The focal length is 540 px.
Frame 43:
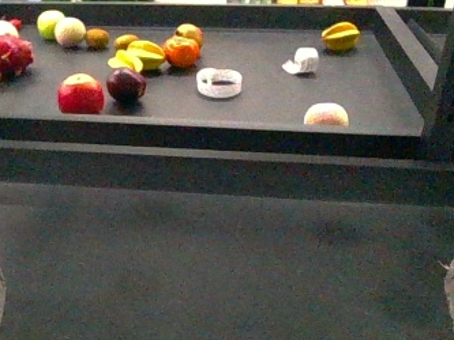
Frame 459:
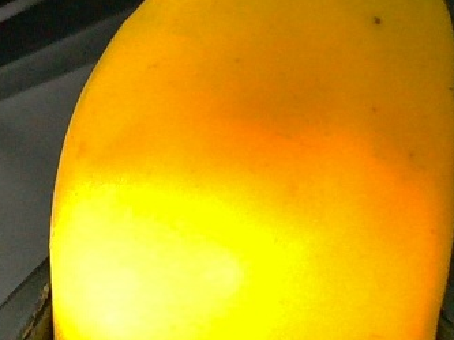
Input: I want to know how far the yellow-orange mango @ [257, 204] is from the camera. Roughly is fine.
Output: Approx. 0.07 metres
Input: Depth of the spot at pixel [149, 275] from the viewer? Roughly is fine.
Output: Approx. 0.07 metres
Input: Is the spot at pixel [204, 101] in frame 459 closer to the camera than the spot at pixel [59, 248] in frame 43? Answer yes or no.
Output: Yes
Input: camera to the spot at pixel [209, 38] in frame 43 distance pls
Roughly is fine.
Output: Approx. 1.47 metres
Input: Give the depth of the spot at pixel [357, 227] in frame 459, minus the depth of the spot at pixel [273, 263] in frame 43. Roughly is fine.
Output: -0.69 metres
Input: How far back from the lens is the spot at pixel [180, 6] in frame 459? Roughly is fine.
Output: Approx. 0.08 metres
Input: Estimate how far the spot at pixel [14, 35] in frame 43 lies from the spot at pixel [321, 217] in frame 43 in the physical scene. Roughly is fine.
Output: Approx. 0.91 metres
